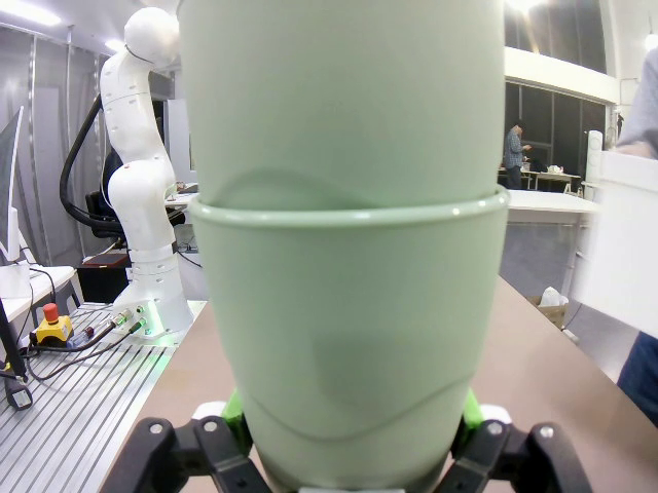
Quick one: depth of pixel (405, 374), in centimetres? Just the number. 7.2
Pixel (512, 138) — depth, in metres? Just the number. 5.537
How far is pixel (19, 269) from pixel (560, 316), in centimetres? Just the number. 265.0
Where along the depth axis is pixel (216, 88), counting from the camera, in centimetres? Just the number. 6.1
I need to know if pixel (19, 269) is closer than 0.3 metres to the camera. No.
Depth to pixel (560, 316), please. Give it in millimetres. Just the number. 2024
